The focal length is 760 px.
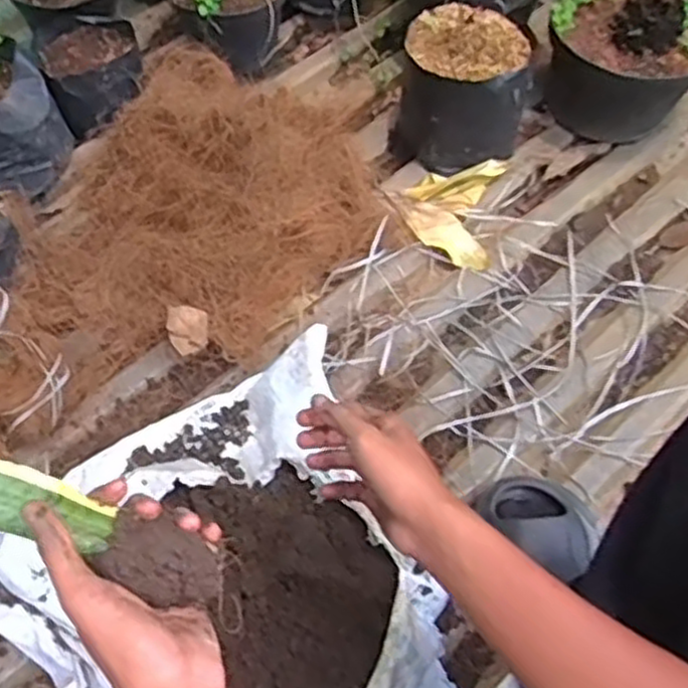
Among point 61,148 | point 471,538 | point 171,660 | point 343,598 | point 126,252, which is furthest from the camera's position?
point 61,148

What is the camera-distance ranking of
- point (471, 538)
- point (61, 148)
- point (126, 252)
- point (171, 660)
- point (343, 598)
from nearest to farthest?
point (171, 660)
point (471, 538)
point (343, 598)
point (126, 252)
point (61, 148)

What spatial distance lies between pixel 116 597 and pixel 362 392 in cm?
49.6

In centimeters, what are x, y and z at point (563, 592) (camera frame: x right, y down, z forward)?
(12.7, 14.7, 47.2)

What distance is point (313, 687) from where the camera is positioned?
68.6 cm

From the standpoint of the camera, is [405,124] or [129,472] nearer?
[129,472]

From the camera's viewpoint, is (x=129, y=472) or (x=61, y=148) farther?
(x=61, y=148)

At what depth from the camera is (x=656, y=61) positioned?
37.14 inches

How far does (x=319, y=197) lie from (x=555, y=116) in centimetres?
37.6

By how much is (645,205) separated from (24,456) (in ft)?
2.64

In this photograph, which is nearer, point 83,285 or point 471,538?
point 471,538

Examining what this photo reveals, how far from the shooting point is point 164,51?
0.99 m

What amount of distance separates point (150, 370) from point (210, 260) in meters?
0.14

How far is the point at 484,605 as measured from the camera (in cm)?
48.0

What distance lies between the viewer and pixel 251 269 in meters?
0.84

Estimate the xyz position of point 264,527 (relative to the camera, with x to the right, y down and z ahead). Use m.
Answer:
(-0.080, 0.175, 0.730)

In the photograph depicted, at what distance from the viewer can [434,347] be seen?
0.89m

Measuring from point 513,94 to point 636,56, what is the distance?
0.535 feet

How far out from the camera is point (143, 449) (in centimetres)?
78.8

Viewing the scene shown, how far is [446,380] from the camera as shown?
0.87 m

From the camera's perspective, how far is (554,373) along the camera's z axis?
0.88 meters

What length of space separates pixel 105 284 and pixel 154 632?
549mm

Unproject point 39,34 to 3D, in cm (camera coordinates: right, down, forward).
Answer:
(-42.0, -42.5, 99.0)
